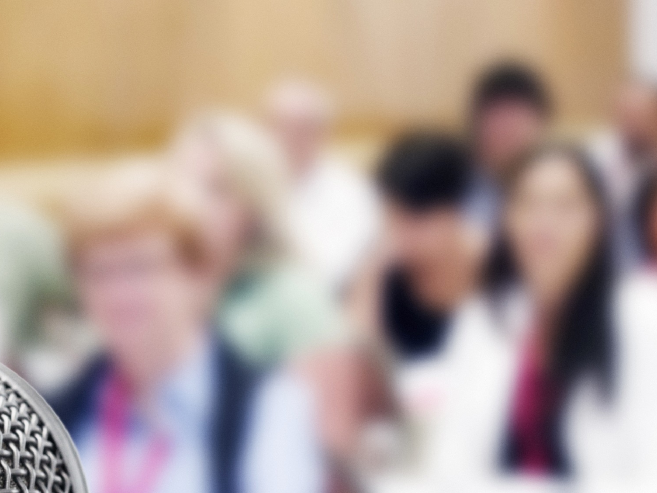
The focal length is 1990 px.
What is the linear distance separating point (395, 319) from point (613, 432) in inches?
62.7

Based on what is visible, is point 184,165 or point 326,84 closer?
point 184,165

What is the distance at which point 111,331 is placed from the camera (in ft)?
10.1

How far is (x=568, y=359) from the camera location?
3.74 metres

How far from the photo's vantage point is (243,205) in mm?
4496

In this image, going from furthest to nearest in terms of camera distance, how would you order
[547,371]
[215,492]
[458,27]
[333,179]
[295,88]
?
[458,27], [295,88], [333,179], [547,371], [215,492]

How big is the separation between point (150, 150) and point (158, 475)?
4.33m

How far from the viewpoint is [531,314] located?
383 centimetres

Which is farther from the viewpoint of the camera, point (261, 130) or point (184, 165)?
point (261, 130)

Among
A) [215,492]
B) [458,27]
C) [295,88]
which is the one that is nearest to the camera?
[215,492]

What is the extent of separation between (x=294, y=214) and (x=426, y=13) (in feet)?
10.5

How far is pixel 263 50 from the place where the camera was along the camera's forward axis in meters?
8.20

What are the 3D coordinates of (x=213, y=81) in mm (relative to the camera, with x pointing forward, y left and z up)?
(7791, 447, 642)

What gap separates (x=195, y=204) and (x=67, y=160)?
3.73 metres

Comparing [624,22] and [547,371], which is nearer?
[547,371]

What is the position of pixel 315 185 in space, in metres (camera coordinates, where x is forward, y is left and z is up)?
(6.66, 0.04, 0.20)

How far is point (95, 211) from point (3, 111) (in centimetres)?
365

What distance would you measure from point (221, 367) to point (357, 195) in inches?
143

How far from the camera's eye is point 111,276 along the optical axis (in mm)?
3074

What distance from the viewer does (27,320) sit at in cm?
523

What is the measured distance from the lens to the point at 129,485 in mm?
3074

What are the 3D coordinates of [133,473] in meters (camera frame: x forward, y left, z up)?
(3.08, 0.30, -0.35)

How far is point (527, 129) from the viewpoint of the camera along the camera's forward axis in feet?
22.1
